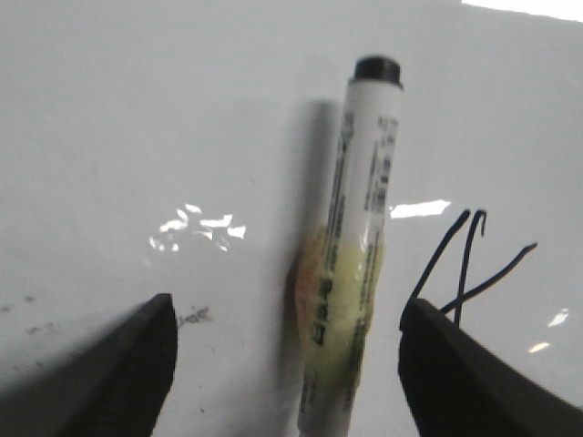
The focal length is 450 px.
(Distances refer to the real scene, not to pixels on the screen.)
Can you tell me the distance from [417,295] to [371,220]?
61mm

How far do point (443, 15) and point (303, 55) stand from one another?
5.7 centimetres

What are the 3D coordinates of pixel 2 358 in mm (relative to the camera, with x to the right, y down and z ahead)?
(-69, 38, 108)

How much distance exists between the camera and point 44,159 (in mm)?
107

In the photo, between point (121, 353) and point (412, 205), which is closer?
point (121, 353)

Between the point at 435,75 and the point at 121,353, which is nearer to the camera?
the point at 121,353

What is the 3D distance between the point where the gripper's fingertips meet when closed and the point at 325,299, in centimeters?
1.3

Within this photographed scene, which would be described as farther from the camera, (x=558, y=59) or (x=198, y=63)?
(x=558, y=59)

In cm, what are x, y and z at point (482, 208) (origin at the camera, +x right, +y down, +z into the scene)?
(7.4, 0.3, 17.7)

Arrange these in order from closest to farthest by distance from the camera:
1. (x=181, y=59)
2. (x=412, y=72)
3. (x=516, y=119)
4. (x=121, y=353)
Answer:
1. (x=121, y=353)
2. (x=181, y=59)
3. (x=412, y=72)
4. (x=516, y=119)

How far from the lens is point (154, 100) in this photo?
0.382ft

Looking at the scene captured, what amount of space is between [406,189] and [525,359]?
105 mm

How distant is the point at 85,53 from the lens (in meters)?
0.108

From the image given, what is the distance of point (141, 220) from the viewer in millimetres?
119

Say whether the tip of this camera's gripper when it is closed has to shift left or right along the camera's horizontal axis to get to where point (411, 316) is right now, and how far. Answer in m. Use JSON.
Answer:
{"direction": "right", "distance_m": 0.029}

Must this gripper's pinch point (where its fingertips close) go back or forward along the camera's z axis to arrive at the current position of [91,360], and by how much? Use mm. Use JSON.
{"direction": "back", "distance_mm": 37}

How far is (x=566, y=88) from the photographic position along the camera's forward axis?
19.1 cm

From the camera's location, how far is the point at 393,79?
121mm

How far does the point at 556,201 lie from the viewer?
197 mm

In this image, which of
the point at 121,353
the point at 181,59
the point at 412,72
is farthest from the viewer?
the point at 412,72

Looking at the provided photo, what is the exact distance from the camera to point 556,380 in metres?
0.214

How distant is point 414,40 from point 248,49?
60 millimetres

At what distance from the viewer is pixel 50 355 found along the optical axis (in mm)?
113

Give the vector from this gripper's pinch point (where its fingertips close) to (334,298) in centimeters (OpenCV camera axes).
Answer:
(1.2, -0.7, 0.5)

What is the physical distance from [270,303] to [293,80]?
0.223ft

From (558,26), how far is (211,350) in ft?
0.598

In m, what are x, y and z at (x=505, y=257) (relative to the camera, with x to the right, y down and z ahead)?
(0.088, 0.023, 0.186)
